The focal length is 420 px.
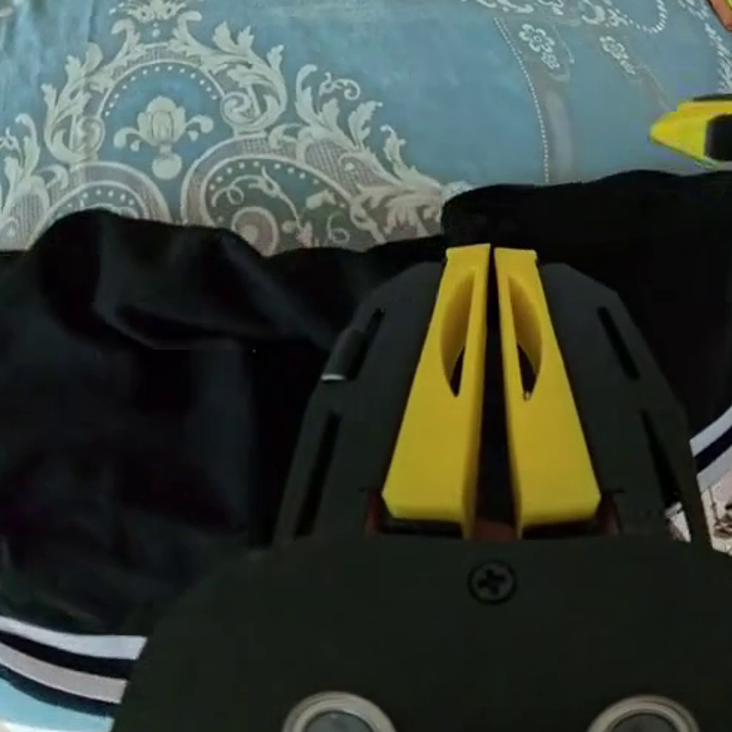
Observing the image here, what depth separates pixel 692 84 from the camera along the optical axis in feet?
1.236

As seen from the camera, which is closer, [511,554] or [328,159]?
[511,554]

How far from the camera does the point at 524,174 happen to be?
314 millimetres

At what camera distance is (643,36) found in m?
0.369

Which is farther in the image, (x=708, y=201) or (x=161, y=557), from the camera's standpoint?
(x=708, y=201)

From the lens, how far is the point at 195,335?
9.09 inches

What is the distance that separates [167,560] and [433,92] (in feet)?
1.278

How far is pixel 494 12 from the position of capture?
32.7 cm

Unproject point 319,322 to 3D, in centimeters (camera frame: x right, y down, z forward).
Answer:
(-2.7, -2.4, 24.2)

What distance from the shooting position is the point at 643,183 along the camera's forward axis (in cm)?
30.0

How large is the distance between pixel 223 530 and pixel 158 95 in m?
0.303

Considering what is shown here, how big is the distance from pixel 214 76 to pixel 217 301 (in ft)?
0.643

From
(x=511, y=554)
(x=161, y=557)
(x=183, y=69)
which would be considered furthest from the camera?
(x=183, y=69)

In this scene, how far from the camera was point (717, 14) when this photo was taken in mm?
427

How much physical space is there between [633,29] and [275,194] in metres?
0.549

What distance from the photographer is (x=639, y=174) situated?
0.307 metres

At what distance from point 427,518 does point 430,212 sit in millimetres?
271

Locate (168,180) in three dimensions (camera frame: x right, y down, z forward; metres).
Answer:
(-0.148, -0.120, 0.271)

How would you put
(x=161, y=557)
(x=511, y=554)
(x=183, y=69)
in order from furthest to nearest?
(x=183, y=69)
(x=161, y=557)
(x=511, y=554)

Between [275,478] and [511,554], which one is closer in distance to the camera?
[511,554]

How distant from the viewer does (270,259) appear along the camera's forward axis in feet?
0.796

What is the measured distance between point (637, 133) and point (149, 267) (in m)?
0.477

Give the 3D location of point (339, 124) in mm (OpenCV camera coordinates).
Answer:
(-29, -182, 292)
